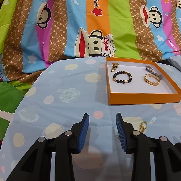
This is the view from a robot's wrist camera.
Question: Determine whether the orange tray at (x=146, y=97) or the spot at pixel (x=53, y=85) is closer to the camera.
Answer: the orange tray at (x=146, y=97)

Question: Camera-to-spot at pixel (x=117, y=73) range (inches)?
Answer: 10.9 inches

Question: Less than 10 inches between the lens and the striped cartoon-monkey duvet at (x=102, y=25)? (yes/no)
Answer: no

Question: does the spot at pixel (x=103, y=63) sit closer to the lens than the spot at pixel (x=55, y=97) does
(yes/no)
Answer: no

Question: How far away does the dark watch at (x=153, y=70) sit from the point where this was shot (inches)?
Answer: 11.8 inches

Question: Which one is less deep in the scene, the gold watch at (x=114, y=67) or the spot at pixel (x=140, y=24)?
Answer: the gold watch at (x=114, y=67)

